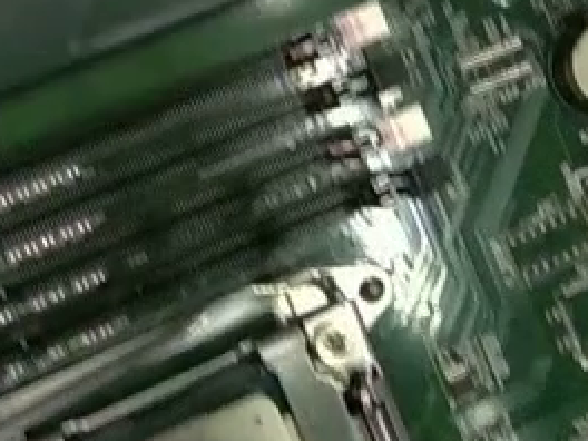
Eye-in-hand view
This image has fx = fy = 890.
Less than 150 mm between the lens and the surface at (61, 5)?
Yep.

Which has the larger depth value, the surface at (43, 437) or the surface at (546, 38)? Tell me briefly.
Probably the surface at (546, 38).

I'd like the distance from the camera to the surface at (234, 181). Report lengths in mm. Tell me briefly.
Estimated at 172 mm.

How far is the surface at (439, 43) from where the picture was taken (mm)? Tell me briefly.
188 mm, roughly.

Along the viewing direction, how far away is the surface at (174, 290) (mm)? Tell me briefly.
Roughly 170 mm.

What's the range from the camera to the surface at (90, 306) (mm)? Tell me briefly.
Its depth is about 166 mm.

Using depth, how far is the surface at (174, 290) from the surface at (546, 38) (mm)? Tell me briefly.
About 96 mm apart.

